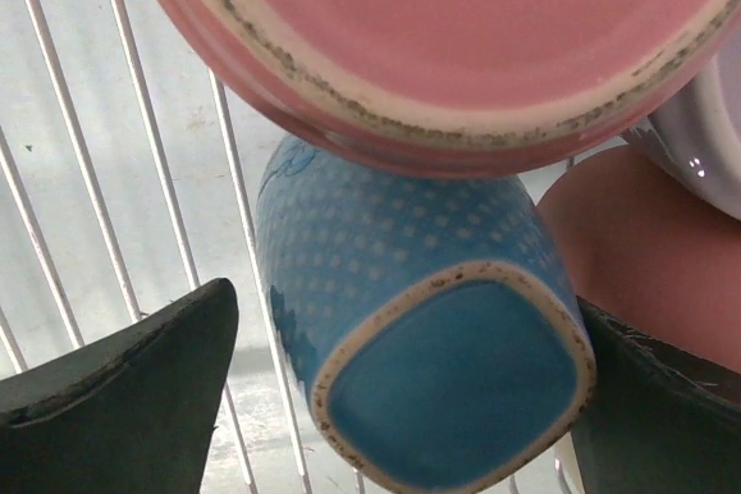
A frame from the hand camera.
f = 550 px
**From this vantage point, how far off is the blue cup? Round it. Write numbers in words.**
Nine centimetres

